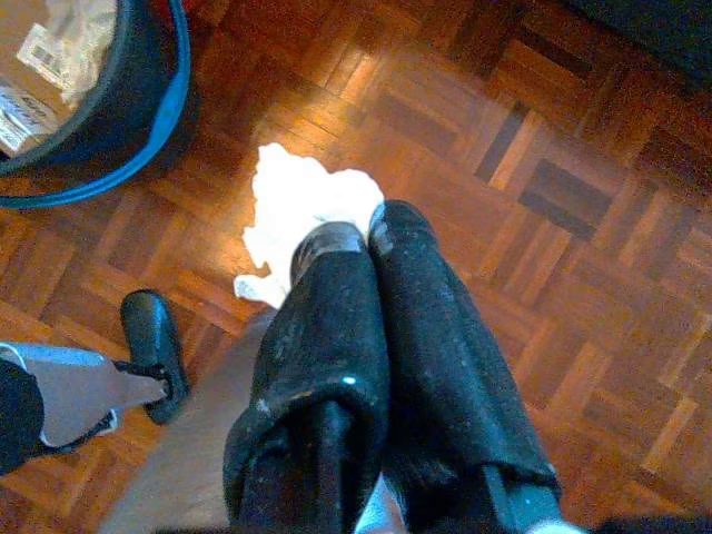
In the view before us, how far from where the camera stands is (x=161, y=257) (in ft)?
2.192

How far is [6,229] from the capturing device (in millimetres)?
665

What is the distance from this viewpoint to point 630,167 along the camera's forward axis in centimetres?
67.6

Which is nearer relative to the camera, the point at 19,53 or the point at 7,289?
the point at 19,53

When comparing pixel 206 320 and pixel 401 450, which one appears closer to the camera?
pixel 401 450

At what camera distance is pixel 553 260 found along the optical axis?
69.4cm

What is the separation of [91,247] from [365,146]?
0.438 m

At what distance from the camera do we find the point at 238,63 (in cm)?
66.0

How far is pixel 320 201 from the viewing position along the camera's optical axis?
10.1cm

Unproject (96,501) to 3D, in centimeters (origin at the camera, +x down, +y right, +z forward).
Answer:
(36.9, -39.9, 69.0)

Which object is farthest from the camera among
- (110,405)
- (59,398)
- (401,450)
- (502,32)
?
(502,32)

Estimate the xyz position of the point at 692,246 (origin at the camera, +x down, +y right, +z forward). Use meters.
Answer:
(-0.026, 0.526, 0.688)

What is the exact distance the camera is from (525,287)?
69.0cm

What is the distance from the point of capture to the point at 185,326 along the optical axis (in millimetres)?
679

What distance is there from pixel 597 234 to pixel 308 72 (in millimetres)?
504

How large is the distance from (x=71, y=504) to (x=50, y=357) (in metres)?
0.473

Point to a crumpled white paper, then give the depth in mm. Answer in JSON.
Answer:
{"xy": [298, 200], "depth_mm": 104}

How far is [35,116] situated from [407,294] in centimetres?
58.9

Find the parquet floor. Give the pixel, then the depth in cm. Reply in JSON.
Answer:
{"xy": [535, 224], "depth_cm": 69.0}
